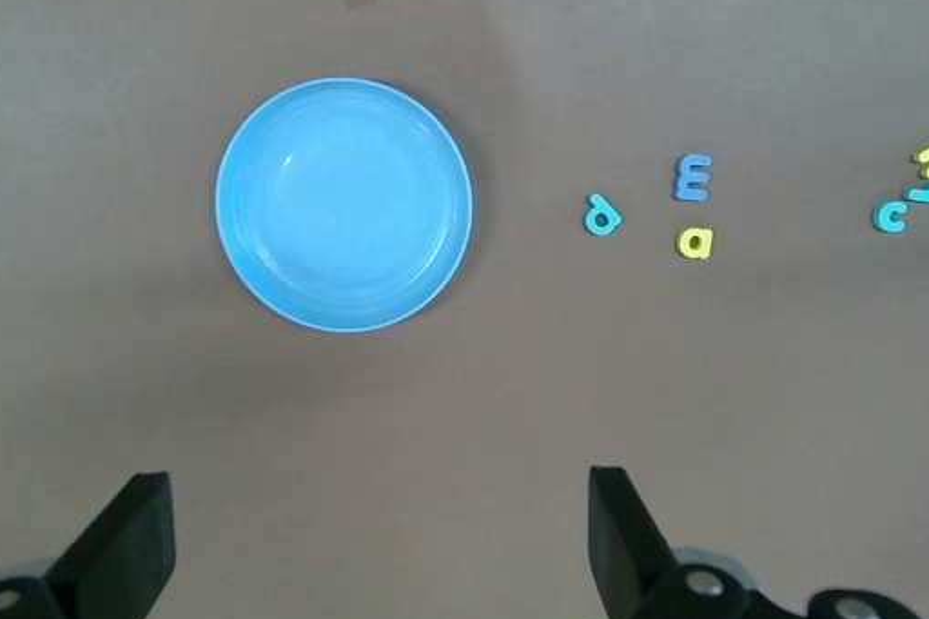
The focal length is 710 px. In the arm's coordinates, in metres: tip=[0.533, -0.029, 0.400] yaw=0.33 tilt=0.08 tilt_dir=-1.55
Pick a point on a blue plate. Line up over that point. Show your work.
Blue plate: at (343, 182)
Where the gripper would land: (427, 213)
Error right in the picture ≈ -0.065 m
Error up in the picture ≈ 0.026 m
Picture right, in the arm's axes = (cos(yaw), sin(yaw)) = (cos(0.33), sin(0.33)) = (0.946, 0.324)
Picture up, in the arm's axes = (-sin(yaw), cos(yaw)) = (-0.324, 0.946)
Move = error right · picture right + error up · picture up = -0.065 · (0.946, 0.324) + 0.026 · (-0.324, 0.946) = (-0.070, 0.004) m
Target = tip + move = (0.533, -0.029) + (-0.070, 0.004) = (0.463, -0.025) m
Length of the move = √((-0.070)² + 0.004²) = 0.070 m
Lined up before moving (within 0.02 m)? 0.070 ≥ 0.02, so no
